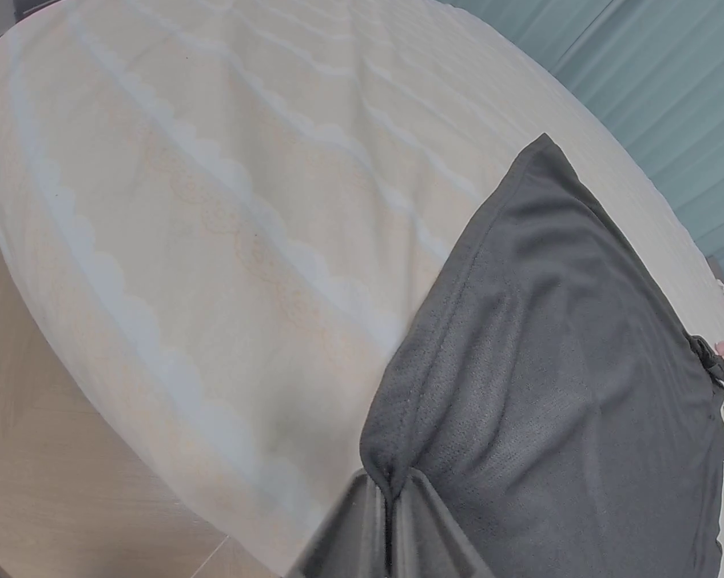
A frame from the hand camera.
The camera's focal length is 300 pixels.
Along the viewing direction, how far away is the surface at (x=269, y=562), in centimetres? The surface at (x=269, y=562) sits about 8.4cm away.
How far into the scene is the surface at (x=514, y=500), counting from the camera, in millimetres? The depth is 111mm.
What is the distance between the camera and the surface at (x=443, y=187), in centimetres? 20.6cm.
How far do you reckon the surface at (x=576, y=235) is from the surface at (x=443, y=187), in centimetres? It's about 14.6cm.
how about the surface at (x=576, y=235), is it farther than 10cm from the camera yes
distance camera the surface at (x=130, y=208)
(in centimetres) It's about 12.2cm away.
